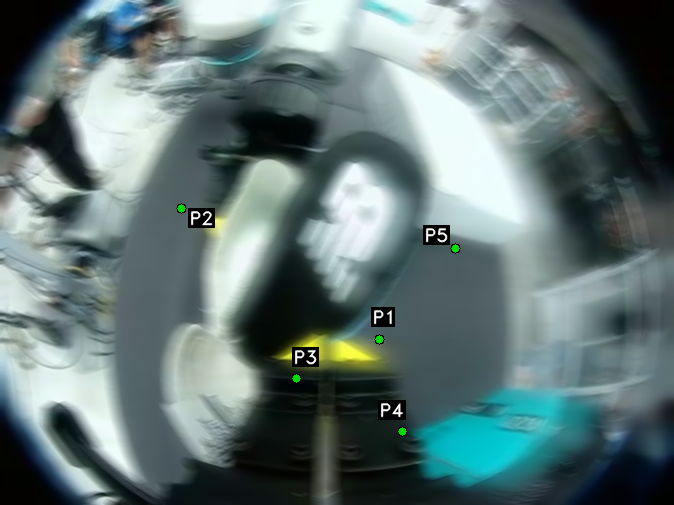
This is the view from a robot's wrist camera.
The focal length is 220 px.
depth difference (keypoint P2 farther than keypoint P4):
7.0 in
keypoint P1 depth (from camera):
10.3 in
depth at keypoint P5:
13.8 in
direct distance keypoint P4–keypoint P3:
1.7 in
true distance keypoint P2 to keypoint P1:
11.8 in
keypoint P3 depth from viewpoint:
3.0 in
